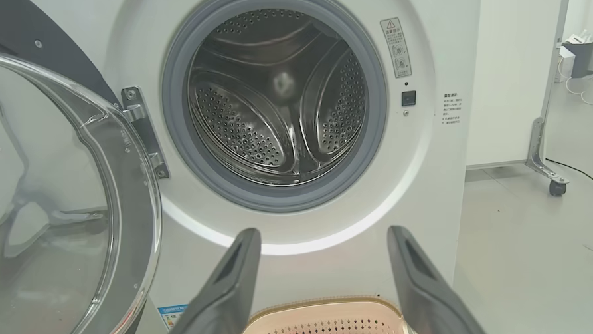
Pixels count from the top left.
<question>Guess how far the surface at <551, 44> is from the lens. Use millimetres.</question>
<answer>1040 millimetres</answer>
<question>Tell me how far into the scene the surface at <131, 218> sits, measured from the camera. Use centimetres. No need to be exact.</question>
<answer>37 centimetres</answer>
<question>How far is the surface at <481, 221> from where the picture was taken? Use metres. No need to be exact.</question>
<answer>1.08 metres</answer>
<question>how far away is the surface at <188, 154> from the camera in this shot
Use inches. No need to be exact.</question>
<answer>20 inches</answer>
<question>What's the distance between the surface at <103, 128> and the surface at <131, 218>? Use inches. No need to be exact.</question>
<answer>4 inches</answer>
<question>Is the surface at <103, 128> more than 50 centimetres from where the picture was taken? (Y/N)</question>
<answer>N</answer>
